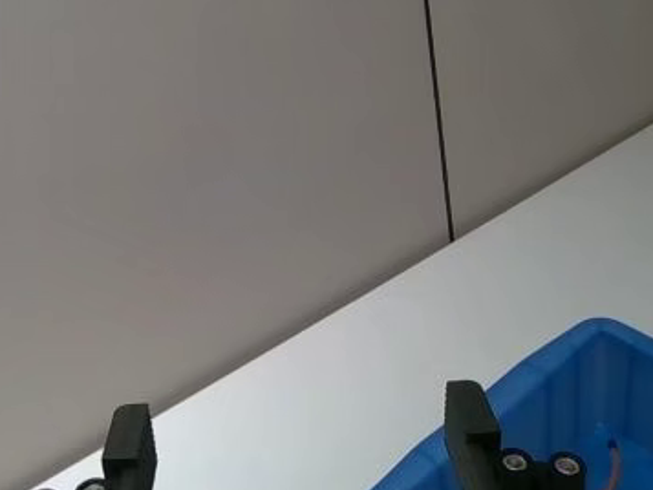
The distance from the camera to pixel <577, 481> is 147 mm.
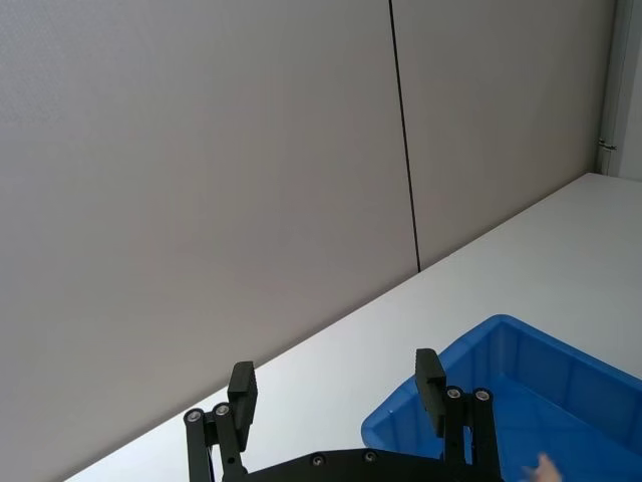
The distance from the camera to pixel <320, 58> is 390 mm.
